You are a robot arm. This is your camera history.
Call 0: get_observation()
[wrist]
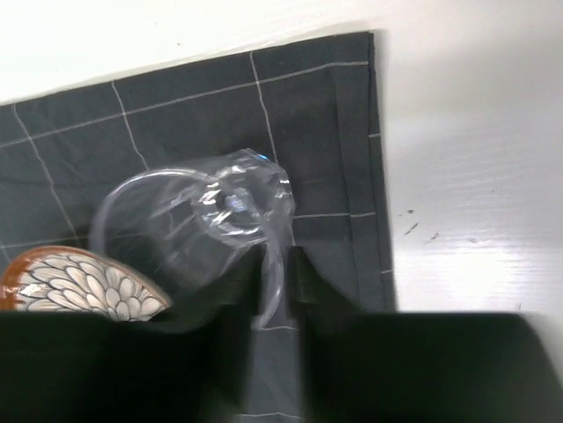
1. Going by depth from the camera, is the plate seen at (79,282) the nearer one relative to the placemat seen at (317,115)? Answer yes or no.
no
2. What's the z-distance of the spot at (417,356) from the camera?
around 1.2 in
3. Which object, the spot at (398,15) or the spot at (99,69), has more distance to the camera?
the spot at (99,69)
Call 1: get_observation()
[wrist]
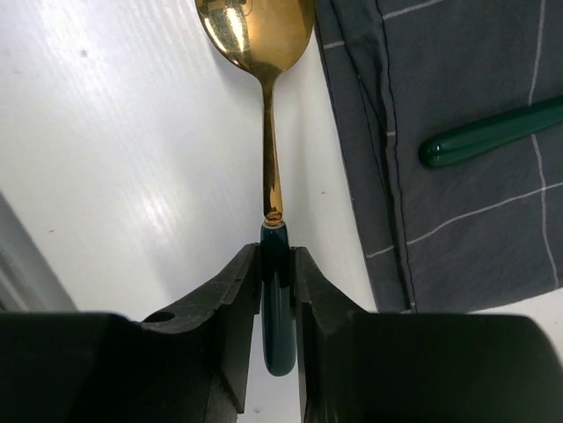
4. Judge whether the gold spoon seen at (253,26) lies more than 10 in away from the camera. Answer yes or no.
no
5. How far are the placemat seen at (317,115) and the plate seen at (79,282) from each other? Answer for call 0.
around 10.0 in
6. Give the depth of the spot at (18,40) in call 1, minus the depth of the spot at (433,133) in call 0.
-2.2 in
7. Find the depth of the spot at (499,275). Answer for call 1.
around 7.1 in
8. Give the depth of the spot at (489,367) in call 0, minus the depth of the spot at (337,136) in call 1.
-4.9 in
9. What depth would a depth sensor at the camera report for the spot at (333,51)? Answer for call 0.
around 7.2 in
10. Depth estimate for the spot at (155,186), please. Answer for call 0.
around 9.7 in
